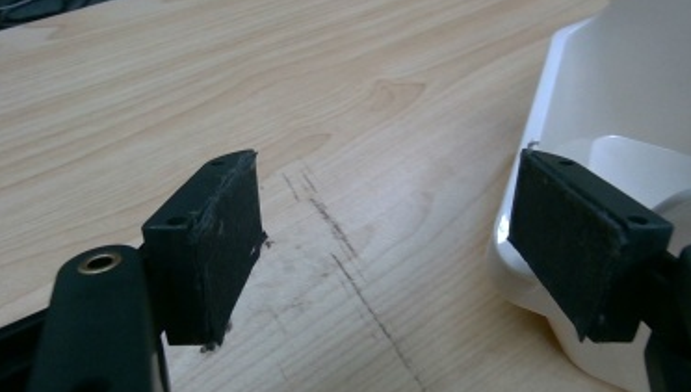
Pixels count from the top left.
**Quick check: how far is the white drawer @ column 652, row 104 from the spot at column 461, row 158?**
~99 mm

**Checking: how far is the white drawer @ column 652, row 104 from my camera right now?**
~195 mm

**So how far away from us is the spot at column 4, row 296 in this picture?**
~169 mm

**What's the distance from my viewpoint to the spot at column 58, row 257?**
~178 mm

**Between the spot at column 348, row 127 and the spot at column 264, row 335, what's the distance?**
~114 mm

